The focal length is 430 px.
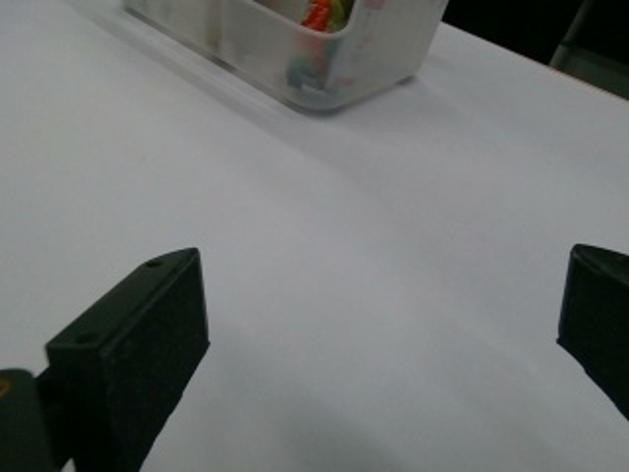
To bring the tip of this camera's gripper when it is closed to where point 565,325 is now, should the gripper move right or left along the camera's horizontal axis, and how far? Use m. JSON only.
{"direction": "right", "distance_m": 0.038}

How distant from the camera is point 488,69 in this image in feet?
1.191

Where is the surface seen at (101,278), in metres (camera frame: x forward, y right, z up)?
(0.162, -0.078, -0.015)

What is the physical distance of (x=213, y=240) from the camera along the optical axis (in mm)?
180

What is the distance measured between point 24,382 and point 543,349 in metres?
0.165

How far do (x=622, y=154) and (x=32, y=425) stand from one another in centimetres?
35.4

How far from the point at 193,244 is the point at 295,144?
0.090 metres

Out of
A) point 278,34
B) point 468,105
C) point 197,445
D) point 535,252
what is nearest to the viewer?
point 197,445

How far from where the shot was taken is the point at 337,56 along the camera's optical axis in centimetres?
23.0

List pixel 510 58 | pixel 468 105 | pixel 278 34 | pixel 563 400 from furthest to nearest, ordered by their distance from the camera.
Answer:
pixel 510 58
pixel 468 105
pixel 278 34
pixel 563 400

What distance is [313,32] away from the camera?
0.222 m

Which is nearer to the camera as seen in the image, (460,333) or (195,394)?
(195,394)

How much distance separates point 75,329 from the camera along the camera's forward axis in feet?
0.218

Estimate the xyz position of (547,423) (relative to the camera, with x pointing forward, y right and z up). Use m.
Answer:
(0.140, 0.080, -0.064)

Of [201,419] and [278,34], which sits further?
[278,34]

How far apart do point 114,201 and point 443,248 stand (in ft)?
0.483

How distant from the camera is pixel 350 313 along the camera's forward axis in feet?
0.534

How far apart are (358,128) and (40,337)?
7.51 inches

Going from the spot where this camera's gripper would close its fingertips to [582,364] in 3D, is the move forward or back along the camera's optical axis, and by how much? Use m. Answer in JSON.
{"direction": "back", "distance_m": 0.026}

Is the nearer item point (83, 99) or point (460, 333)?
point (460, 333)

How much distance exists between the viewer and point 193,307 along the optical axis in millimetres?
90

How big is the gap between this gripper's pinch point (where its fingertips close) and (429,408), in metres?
0.061

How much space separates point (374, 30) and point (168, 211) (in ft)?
0.495

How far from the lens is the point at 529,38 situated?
1614 millimetres

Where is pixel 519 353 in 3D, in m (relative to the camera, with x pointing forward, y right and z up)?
(0.159, 0.079, -0.045)

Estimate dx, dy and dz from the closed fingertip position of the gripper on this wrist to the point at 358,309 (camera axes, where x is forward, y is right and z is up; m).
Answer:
(0.053, 0.000, -0.022)

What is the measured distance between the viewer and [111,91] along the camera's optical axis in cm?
25.4
